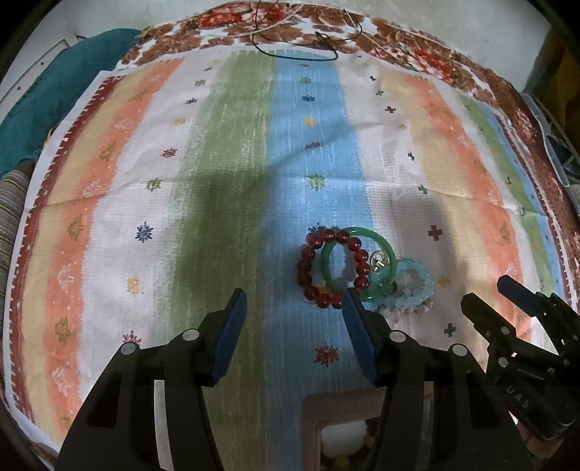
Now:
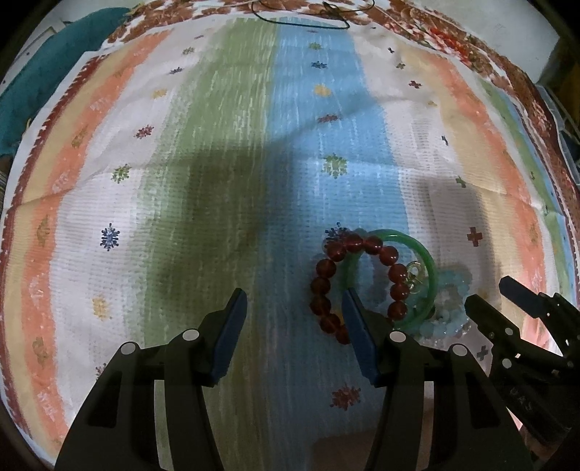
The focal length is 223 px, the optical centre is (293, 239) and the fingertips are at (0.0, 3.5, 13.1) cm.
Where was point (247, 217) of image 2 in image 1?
[252, 218]
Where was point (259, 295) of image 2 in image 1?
[260, 272]
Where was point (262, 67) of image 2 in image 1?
[262, 101]
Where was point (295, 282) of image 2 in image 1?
[287, 263]
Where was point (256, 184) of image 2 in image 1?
[259, 196]
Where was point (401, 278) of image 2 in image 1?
[363, 259]
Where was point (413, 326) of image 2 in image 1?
[377, 298]
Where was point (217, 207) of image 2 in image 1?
[230, 211]
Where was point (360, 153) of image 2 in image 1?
[336, 172]
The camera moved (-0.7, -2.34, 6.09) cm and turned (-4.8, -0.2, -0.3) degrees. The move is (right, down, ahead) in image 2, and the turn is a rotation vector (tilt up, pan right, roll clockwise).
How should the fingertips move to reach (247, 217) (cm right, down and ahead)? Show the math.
Match in image 1: (252, 218)
Lens distortion: too large to triangulate
Depth ≈ 15.4 cm
Right of the camera = (x - centre x) · depth / focal length = (247 - 293) · 15.4 / 223 = -3.2 cm
Down from the camera = (y - centre y) · depth / focal length = (217 - 239) · 15.4 / 223 = -1.5 cm
Offset = (right, down, depth) - fingertips = (-3.2, -1.5, 15.4) - (0.0, 3.5, 13.1) = (-3.2, -5.0, 2.3) cm
Would closing now pinch that exact spot? no
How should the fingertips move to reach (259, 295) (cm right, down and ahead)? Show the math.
Match in image 1: (260, 272)
Lens distortion: small
Corrected for the turn = (260, 272) rotated by (4.8, 0.2, 0.3) degrees = (261, 253)
Disparity in y = 253 - 295 = -42 px
Pixels from centre = 253 - 239 = 14 px
Depth = (focal length · move down - pixels from centre · move ahead) / disparity = (223 · (-2.34) - 14 · 6.09) / (-42) = (-521.82 - 85.26) / (-42) = -607.08 / (-42) = 14.5 cm
Right of the camera ≈ -2.3 cm
Down from the camera ≈ 3.8 cm
Offset = (right, down, depth) - fingertips = (-2.3, 3.8, 14.5) - (0.0, 3.5, 13.1) = (-2.3, 0.3, 1.4) cm
Would closing now pinch that exact spot? maybe
